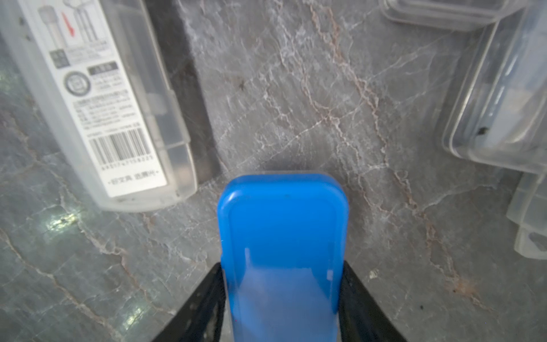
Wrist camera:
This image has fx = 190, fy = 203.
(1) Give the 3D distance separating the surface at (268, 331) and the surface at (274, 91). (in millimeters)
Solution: 107
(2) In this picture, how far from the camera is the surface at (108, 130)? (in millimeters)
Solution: 74
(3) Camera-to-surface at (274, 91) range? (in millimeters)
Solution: 87
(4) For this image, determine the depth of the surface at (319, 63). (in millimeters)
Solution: 85
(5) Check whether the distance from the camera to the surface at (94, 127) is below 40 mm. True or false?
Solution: False.
